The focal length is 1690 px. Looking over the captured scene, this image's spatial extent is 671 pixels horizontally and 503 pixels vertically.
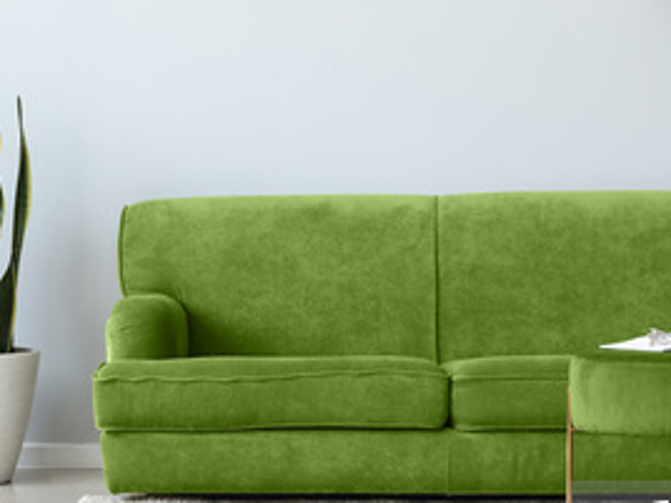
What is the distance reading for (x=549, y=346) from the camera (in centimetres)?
496

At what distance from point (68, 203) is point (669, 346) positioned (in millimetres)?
2120

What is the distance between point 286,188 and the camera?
525 cm

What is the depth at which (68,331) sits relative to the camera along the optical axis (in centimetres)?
522

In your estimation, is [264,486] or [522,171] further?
[522,171]

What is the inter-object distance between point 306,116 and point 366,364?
1059mm

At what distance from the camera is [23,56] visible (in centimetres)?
522

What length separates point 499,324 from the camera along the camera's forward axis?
4974mm

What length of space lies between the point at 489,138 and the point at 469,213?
0.35m

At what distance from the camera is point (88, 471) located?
16.9ft

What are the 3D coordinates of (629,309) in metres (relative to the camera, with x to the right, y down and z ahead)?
(0.84, 0.16, 4.97)

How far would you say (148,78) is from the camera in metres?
5.23

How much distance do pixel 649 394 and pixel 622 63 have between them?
1.77 meters

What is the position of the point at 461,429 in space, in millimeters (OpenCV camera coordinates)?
(325, 460, 4451)

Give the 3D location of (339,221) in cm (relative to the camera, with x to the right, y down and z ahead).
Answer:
(1, -9, 501)

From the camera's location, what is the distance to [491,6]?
5.25 m

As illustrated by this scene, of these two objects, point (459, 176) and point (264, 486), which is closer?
point (264, 486)

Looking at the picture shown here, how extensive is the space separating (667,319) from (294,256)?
1086 mm

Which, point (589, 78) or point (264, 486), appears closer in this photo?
point (264, 486)

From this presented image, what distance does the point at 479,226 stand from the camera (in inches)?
197

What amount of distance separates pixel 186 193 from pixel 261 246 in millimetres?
395
